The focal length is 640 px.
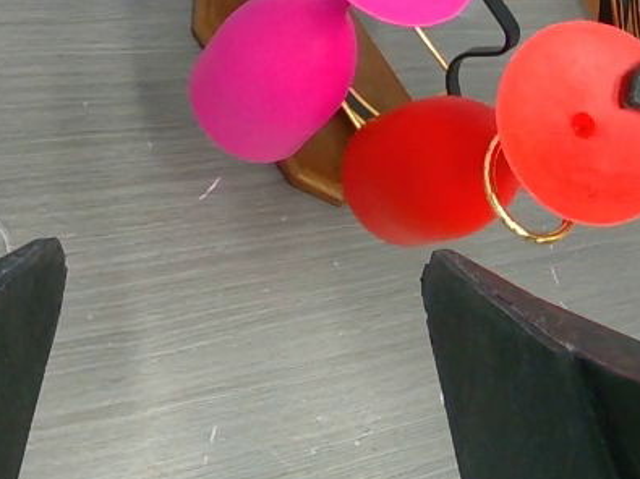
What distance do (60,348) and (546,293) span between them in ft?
1.309

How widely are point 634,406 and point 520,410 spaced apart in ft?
0.098

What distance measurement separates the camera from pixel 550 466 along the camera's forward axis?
94mm

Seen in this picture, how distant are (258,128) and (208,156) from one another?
149 mm

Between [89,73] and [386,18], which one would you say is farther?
[89,73]

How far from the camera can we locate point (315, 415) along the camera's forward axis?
47.0cm

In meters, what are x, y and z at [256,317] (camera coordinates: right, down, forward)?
(-0.047, 0.057, 0.467)

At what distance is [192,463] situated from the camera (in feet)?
1.413

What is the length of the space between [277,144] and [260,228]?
0.142 meters

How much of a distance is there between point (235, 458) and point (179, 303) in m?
0.112

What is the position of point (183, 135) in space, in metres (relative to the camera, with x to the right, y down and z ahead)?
(-0.104, -0.079, 0.472)

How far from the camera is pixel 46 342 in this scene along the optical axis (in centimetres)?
13.6

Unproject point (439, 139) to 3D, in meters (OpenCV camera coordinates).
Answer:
(0.059, -0.050, 0.323)

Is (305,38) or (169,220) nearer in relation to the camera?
(305,38)

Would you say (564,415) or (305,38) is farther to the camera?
(305,38)

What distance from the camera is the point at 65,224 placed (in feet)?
1.398

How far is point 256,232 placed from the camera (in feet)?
1.576

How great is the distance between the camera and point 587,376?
84mm

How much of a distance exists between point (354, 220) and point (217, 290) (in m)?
0.126

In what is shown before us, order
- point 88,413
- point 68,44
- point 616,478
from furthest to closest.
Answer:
point 68,44
point 88,413
point 616,478

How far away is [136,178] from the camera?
452 mm

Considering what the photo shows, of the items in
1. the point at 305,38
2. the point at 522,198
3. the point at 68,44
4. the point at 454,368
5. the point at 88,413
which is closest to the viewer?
the point at 454,368

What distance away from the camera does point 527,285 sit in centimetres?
56.6
